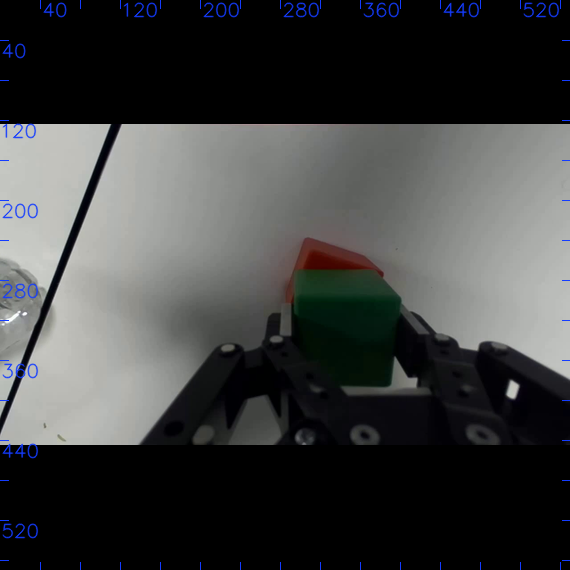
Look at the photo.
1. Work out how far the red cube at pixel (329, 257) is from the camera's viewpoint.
0.195 m
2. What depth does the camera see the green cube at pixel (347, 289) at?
0.152 m
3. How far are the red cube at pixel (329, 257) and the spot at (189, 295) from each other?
0.122 m
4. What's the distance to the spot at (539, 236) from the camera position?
0.228 m
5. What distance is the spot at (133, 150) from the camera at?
0.215 m
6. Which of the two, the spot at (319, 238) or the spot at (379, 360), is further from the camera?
The spot at (319, 238)
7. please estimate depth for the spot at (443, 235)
0.230 m
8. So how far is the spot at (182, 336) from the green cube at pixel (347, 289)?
0.165 m
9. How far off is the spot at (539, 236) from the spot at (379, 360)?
0.178 m
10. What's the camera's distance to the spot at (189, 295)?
0.249 m
